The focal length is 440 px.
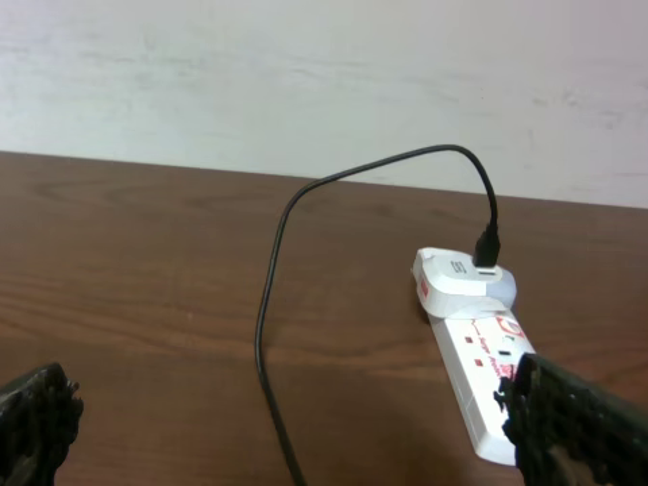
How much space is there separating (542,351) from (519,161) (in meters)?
0.337

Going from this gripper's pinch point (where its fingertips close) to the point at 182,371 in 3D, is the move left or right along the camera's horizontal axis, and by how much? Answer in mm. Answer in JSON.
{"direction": "left", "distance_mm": 88}

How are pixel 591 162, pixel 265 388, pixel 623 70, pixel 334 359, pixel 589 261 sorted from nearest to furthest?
pixel 265 388
pixel 334 359
pixel 589 261
pixel 623 70
pixel 591 162

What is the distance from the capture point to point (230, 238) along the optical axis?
1.475 feet

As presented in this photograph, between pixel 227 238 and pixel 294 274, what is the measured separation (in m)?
0.091

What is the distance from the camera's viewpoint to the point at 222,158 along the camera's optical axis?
1.961ft

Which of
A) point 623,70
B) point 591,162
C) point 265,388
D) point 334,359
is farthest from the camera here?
point 591,162

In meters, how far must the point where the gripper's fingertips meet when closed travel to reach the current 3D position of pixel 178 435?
0.194

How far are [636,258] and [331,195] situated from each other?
34.3 cm

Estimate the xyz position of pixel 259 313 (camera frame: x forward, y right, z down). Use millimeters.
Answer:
(340, -51, 55)

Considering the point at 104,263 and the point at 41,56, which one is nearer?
the point at 104,263

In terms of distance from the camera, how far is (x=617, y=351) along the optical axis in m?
0.368

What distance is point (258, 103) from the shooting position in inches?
22.14

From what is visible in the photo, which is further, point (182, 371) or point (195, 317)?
point (195, 317)

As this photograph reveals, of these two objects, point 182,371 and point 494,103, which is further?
point 494,103

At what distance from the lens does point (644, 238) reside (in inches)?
21.70

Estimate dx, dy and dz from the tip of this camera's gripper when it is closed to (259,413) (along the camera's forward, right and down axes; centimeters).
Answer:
(18.0, -3.2, 7.4)

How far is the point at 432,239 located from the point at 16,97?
1.847ft

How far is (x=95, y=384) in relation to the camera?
0.276m

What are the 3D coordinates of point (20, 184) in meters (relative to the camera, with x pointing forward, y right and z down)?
(0.503, -0.374, -0.073)

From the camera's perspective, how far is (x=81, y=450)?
0.777ft

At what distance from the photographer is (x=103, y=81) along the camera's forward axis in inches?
21.20

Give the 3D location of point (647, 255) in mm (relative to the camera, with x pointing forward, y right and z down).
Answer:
(515, 354, 14)

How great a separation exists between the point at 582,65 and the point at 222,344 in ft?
1.759

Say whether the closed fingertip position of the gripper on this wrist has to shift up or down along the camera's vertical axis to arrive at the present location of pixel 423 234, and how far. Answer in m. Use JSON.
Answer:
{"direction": "up", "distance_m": 0.044}

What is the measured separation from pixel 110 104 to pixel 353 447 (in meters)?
0.517

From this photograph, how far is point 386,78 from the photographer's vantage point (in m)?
0.554
